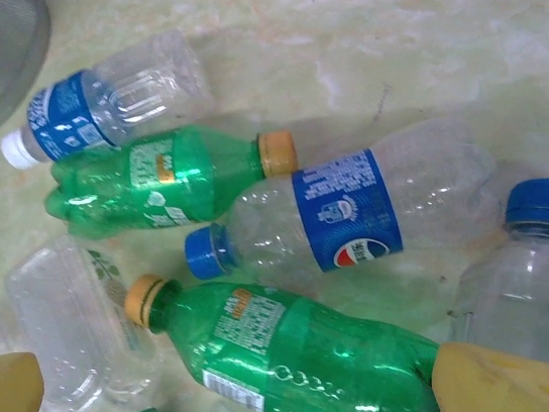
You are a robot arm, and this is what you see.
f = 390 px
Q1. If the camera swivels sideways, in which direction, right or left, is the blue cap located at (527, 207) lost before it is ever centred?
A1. left

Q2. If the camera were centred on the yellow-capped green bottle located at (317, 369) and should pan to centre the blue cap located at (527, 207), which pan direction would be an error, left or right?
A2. left

